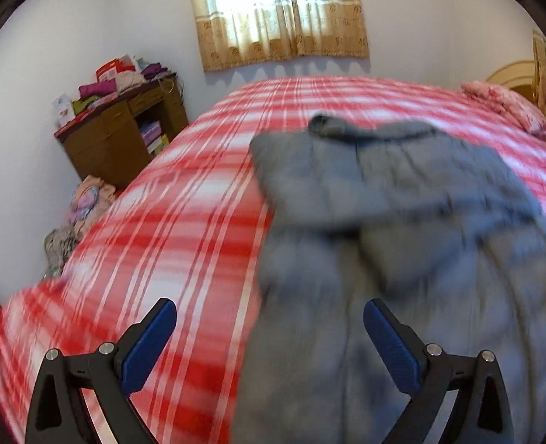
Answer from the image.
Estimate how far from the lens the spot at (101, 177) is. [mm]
1306
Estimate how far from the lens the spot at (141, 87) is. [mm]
1338
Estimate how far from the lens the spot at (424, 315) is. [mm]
121
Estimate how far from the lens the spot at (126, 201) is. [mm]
337
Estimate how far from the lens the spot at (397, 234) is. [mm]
167
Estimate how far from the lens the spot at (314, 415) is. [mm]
90
